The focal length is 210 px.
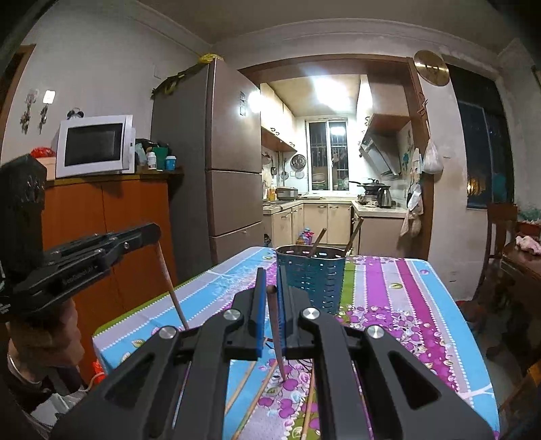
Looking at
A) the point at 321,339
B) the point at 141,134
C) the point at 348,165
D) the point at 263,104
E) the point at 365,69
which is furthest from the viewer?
the point at 348,165

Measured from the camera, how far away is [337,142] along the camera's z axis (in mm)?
3446

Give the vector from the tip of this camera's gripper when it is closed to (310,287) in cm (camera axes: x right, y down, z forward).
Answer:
(7.9, 9.5, 28.5)

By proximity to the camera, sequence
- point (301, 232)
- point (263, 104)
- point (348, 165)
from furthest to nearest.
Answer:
point (348, 165)
point (301, 232)
point (263, 104)

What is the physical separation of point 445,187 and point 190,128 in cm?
180.0

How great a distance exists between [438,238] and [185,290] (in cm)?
167.7

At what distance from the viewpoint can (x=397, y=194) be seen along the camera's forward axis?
214.2 cm

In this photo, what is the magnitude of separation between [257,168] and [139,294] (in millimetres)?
1112

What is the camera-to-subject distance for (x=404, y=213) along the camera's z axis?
1530mm

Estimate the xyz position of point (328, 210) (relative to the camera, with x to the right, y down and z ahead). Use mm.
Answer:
(886, -211, 3182)

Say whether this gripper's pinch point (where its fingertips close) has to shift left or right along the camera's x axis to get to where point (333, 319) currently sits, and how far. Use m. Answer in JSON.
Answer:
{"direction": "right", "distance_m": 0.024}

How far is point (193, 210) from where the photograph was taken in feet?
3.62

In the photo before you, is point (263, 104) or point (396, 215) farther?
point (263, 104)

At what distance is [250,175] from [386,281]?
1.07 meters

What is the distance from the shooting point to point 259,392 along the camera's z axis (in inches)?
8.95

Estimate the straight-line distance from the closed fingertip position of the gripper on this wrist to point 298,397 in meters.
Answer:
0.23

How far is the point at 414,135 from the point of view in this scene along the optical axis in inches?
52.98

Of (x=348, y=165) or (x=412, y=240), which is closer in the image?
(x=412, y=240)

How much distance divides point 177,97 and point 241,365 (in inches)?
56.05

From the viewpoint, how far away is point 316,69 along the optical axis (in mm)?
1439

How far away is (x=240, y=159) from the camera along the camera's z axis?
4.060 feet

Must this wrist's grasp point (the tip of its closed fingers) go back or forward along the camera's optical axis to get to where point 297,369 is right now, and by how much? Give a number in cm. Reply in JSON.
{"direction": "forward", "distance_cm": 14.6}

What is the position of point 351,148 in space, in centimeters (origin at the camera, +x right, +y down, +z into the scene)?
(143.3, -136.1, 335.0)

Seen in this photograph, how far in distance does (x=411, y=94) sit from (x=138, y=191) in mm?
2063

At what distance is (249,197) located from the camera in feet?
4.46

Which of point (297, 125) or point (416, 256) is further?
point (297, 125)

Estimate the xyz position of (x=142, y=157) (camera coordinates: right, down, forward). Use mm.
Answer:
(-668, -343, 885)
